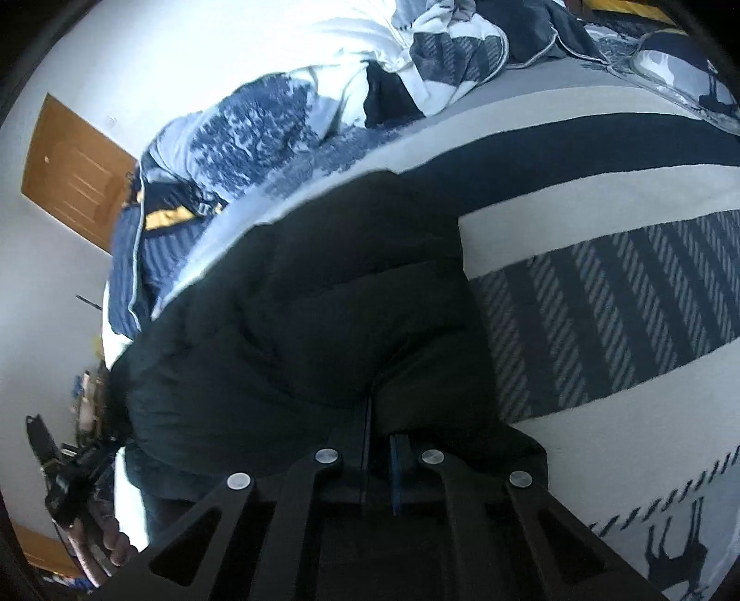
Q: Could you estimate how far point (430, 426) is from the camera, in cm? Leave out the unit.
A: 10.9
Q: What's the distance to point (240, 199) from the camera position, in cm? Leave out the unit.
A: 52.7
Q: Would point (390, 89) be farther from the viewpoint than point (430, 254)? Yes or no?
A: Yes
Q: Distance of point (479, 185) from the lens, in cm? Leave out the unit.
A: 21.4
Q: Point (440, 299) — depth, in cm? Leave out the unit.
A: 14.2
